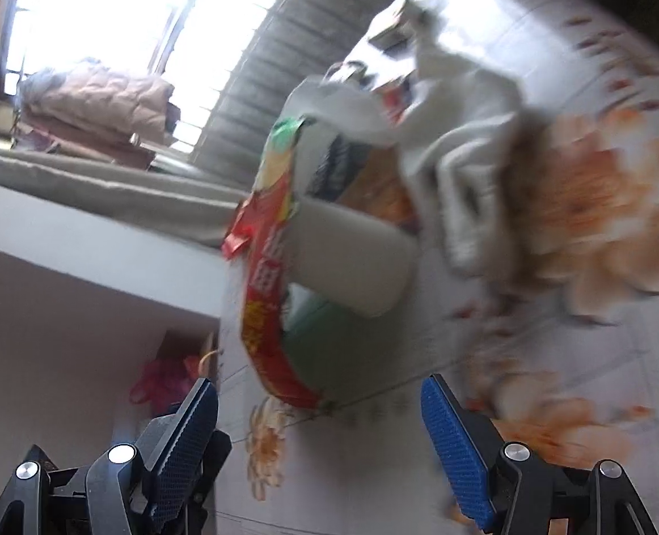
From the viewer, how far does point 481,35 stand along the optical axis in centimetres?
23.7

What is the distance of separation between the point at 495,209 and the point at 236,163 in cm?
266.1

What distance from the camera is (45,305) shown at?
1075mm

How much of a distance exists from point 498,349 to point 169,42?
2340mm

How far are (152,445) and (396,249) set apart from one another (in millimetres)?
202

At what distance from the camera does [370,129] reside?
249mm

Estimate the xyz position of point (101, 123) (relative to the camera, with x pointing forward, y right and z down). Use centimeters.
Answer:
(154.6, -126.8, -85.1)

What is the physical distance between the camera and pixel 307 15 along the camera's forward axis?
1666 millimetres

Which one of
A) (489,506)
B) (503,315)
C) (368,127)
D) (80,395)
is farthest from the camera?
(80,395)

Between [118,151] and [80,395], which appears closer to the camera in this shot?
[80,395]

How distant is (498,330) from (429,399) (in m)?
0.09

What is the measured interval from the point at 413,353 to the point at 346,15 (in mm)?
2119

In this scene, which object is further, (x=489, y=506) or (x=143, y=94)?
(x=143, y=94)

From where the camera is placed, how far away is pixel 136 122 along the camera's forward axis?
1625 millimetres

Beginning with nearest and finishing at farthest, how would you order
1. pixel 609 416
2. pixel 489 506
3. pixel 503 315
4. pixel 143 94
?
1. pixel 489 506
2. pixel 609 416
3. pixel 503 315
4. pixel 143 94

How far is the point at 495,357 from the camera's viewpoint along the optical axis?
0.564 feet

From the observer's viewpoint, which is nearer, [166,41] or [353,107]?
[353,107]

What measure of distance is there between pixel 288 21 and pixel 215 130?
3.228 feet

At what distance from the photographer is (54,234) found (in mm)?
1103

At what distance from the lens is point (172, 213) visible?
161.1 cm

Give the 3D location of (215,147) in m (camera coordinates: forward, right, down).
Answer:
(2.441, -0.854, -0.929)

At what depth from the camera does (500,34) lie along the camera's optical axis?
0.22 meters

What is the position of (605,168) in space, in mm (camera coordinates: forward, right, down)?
(135, 145, -57)
